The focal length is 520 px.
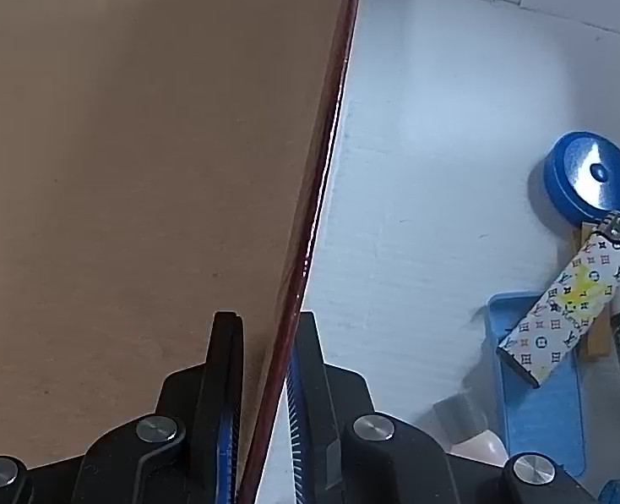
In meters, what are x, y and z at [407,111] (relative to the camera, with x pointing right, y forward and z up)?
(0.047, 0.239, 0.066)

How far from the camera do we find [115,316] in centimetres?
19.4

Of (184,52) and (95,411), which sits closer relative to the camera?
(95,411)

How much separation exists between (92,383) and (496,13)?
0.290 meters

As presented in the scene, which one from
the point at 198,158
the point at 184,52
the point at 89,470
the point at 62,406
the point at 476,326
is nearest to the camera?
the point at 89,470

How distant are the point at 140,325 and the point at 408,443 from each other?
0.140 metres

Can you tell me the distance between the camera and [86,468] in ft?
0.228

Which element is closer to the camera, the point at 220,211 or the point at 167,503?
the point at 167,503

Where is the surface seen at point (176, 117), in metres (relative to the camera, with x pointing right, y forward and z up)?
(-0.063, 0.234, 0.063)

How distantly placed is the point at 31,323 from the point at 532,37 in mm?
302

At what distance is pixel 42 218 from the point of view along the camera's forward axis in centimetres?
20.9

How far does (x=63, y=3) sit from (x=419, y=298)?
10.49 inches

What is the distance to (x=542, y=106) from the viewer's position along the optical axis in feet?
0.809

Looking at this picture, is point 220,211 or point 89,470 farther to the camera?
point 220,211

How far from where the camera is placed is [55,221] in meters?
0.209

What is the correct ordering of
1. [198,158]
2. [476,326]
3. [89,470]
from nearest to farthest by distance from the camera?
[89,470] → [476,326] → [198,158]

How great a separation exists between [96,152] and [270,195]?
0.086m

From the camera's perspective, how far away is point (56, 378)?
0.183 metres

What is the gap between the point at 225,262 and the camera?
8.12 inches

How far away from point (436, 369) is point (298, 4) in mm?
207

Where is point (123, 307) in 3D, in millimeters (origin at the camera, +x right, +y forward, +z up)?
(-73, 196, -23)

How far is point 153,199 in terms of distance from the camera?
216 millimetres

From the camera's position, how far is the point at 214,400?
0.089 m
